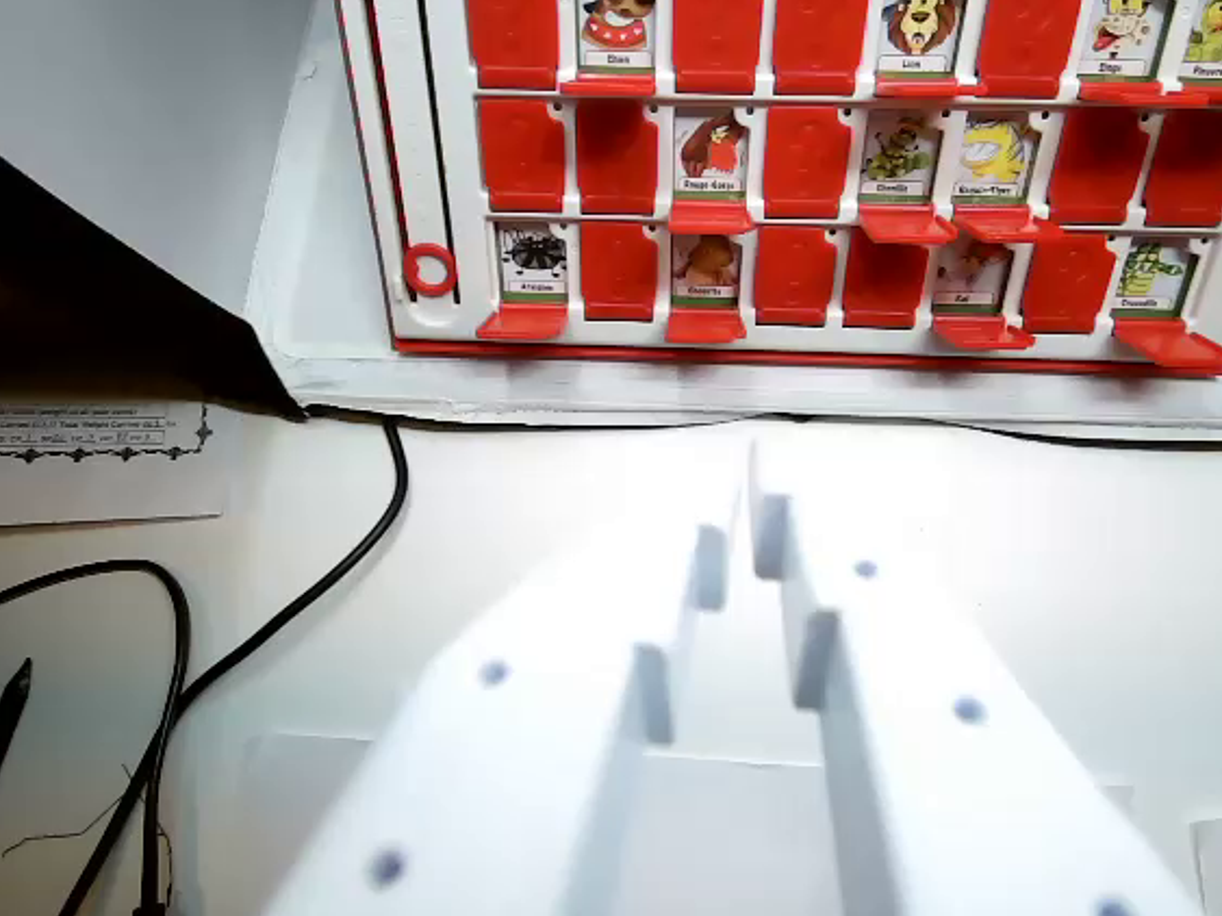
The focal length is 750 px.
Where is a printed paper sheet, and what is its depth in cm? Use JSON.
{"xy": [85, 456], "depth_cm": 29.6}
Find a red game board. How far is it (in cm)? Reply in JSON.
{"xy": [812, 352], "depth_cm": 28.6}
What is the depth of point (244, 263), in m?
0.306
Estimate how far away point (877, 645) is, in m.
0.065
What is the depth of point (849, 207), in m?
0.258
